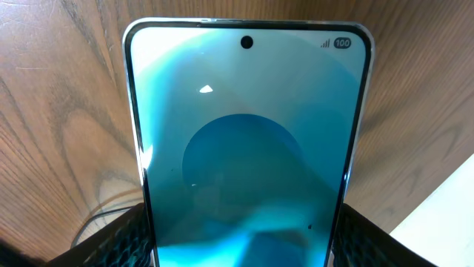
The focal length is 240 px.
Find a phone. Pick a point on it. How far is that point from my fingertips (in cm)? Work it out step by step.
Where the fingertips would meet: at (236, 219), depth ~ 9.5 cm
Phone: at (247, 88), depth ~ 7.2 cm
Ahead = object depth - fingertip depth = 7.2 - 9.5 = -2.3 cm
Right of the fingertips ~ 0.4 cm
Down from the fingertips ~ -4.7 cm
Straight-line distance = sqrt(ahead**2 + right**2 + down**2) = sqrt((-2.3)**2 + 0.4**2 + (-4.7)**2) = 5.2 cm
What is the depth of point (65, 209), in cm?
28.8
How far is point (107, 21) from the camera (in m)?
0.161
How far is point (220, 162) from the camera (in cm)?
8.1
